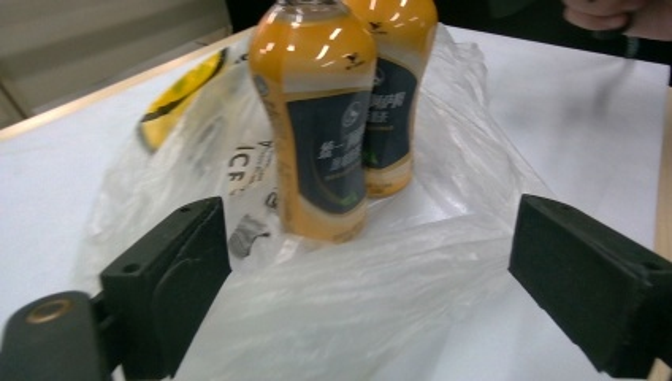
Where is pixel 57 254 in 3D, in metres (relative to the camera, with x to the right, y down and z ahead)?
(-0.188, 0.043, 0.230)

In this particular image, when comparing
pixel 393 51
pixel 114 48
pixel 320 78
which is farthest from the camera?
pixel 114 48

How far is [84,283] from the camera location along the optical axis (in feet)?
0.704

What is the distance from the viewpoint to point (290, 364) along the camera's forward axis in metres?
0.179

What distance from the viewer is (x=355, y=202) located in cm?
21.3

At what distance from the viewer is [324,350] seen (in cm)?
18.3

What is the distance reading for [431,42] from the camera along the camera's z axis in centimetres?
19.3

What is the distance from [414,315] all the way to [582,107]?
0.959 feet

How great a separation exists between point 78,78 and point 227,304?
1.529m

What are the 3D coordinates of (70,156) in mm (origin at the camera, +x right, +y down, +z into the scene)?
(-237, -31, 304)

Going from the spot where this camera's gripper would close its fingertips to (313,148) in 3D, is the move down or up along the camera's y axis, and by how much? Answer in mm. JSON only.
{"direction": "up", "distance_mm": 29}

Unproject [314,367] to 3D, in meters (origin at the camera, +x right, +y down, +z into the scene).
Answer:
(-0.011, 0.092, 0.178)

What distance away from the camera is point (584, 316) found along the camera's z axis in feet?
0.237

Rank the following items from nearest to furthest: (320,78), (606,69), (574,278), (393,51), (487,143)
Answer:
(574,278), (320,78), (393,51), (487,143), (606,69)

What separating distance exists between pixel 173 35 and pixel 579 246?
5.894 feet

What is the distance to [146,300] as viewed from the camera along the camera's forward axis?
0.204ft

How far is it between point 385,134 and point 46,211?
25.8 cm

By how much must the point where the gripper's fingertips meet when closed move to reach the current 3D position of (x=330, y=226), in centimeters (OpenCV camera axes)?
(-1.3, 1.4, 9.6)

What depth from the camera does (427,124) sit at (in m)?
0.316

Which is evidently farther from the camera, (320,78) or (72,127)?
(72,127)

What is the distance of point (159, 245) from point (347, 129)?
11.8 centimetres

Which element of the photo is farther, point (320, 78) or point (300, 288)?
point (300, 288)

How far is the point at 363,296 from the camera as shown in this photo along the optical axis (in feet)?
0.659

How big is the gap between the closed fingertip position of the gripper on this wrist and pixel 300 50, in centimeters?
7.7

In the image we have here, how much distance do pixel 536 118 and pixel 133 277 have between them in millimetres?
364

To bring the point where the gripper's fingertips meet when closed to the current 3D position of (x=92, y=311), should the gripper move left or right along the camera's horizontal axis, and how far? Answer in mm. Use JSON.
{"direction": "left", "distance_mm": 51}

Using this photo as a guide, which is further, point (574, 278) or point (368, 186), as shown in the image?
point (368, 186)
